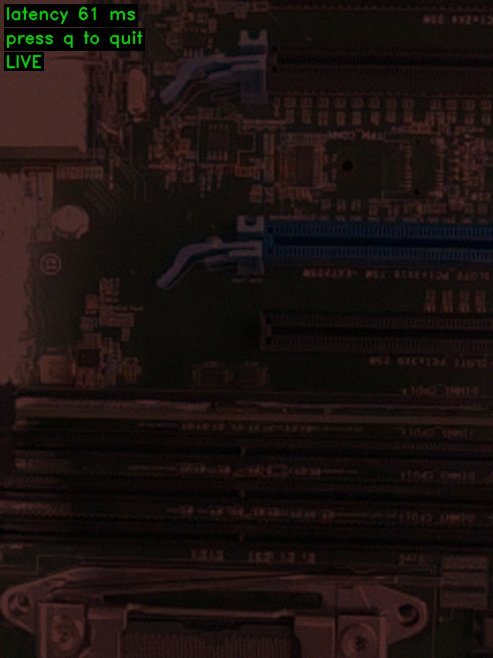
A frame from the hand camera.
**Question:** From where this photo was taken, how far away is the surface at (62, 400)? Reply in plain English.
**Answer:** The camera is 7.5 inches from the surface at (62, 400).

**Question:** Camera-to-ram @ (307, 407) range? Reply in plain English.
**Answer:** Roughly 7.5 inches from the viewpoint.

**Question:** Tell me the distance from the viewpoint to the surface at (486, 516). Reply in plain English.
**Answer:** Estimated at 7.4 inches.

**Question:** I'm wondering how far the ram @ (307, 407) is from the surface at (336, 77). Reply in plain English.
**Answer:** About 3.1 inches.

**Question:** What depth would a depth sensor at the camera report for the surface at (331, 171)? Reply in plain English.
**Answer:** I'd say 7.7 inches.

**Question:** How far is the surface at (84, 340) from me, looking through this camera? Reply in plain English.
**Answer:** 7.7 inches from the camera.

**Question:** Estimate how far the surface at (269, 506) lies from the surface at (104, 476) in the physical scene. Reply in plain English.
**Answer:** Approximately 1.6 inches.

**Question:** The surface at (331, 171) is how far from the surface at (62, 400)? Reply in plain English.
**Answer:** The distance is about 3.3 inches.

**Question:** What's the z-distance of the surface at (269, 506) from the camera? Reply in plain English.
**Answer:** Roughly 7.5 inches from the viewpoint.

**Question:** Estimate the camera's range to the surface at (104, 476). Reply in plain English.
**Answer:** The camera is 7.5 inches from the surface at (104, 476).

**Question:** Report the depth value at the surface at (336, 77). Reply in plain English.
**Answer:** I'd estimate 7.6 inches.

